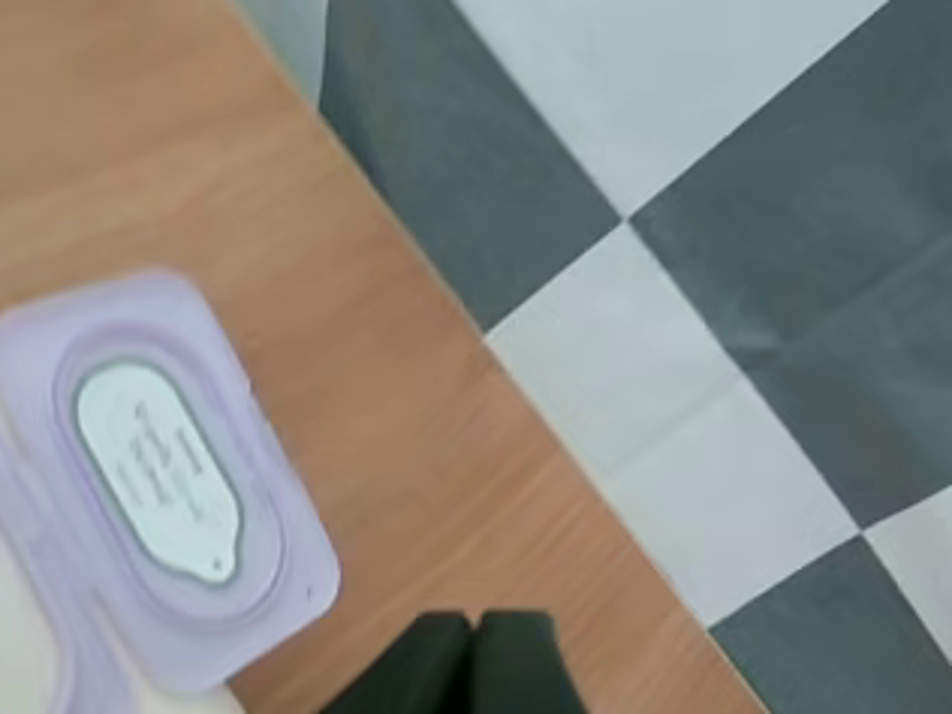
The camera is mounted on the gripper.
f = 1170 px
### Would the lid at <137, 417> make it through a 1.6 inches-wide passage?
no

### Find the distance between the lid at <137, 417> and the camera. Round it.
12 inches

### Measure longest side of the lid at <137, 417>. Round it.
4 inches

